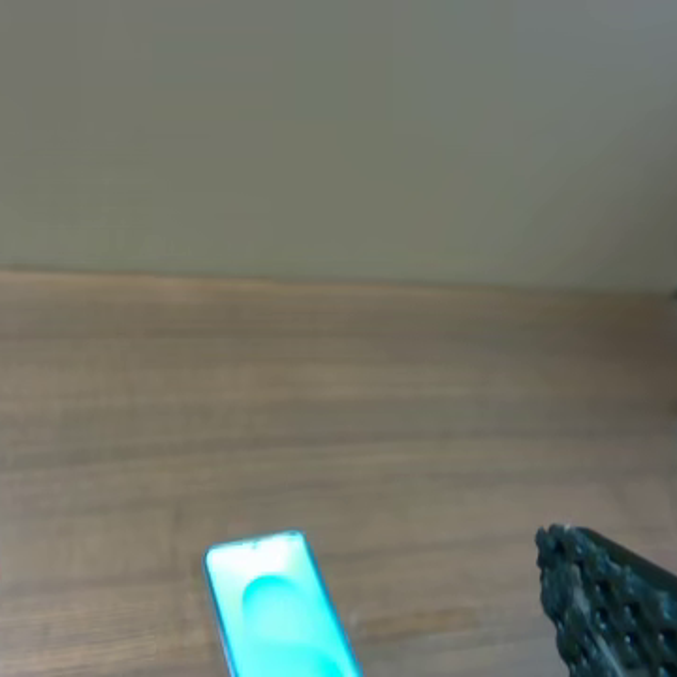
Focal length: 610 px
**Question:** Is the phone less than 20 centimetres away from the gripper tips or not?
A: Yes
B: No
**Answer:** B

